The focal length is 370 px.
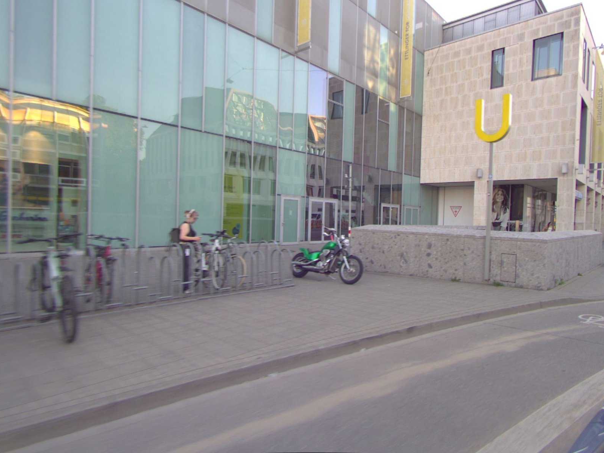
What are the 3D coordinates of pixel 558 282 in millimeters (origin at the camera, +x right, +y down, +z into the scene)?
(5877, 1231, 8404)

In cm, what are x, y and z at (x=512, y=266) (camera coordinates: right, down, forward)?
(478, 88, 836)

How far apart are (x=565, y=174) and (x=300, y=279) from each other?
2059 centimetres

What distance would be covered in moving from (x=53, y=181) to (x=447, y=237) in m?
50.1

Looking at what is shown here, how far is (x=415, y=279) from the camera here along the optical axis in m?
9.19

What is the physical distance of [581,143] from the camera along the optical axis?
868 inches

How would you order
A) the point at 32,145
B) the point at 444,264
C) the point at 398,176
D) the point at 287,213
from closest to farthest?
the point at 444,264, the point at 287,213, the point at 398,176, the point at 32,145

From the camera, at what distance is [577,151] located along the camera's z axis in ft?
70.3

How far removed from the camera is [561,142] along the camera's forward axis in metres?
22.0

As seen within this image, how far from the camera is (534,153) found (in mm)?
22980

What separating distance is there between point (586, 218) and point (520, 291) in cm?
2324

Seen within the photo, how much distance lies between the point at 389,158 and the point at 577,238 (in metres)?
15.5

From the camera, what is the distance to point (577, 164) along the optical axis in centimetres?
2143

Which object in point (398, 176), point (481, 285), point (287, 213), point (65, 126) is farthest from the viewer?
point (398, 176)

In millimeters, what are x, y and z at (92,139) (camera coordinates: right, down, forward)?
(-6747, -2690, 12272)

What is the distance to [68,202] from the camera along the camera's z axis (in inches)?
476

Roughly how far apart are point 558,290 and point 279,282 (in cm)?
599

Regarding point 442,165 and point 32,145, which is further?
point 32,145

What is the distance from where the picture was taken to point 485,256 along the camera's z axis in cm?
877

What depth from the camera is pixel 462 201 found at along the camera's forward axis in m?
29.5

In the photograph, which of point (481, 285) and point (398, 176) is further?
point (398, 176)

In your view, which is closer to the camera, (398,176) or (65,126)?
(65,126)

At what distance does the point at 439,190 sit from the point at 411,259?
884 inches
